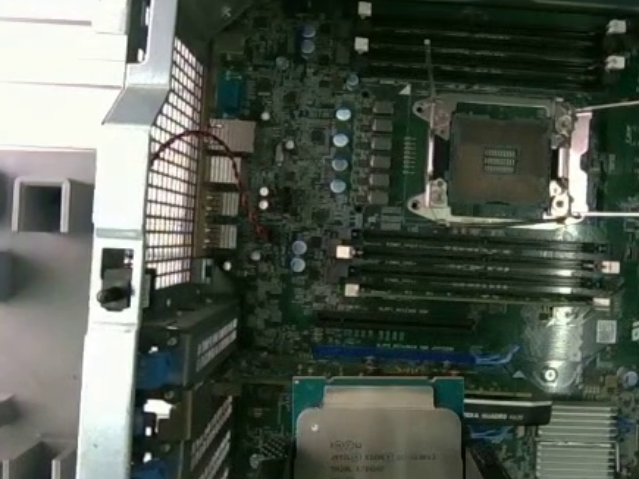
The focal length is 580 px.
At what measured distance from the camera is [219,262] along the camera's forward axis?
328mm

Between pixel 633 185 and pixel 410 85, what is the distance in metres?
0.14

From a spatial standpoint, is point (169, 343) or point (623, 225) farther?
point (623, 225)

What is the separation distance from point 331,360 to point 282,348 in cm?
3.0

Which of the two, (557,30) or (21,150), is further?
(21,150)

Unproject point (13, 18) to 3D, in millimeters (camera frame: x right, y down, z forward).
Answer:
(-188, -137, 365)

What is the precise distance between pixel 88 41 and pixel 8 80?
55mm

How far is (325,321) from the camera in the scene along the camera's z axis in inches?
12.86

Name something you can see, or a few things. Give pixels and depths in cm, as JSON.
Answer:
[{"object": "cpu", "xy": [375, 469], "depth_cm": 14.4}]

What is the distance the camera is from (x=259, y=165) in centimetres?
33.5

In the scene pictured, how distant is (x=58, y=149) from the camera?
365mm

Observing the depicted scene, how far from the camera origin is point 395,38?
328 mm

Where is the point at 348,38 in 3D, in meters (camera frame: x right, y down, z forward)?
(0.017, -0.116, 0.332)

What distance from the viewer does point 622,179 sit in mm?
325

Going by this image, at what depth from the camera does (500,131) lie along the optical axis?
326mm

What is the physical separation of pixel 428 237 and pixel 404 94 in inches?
3.28

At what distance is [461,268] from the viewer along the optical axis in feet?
1.08

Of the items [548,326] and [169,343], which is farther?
[548,326]
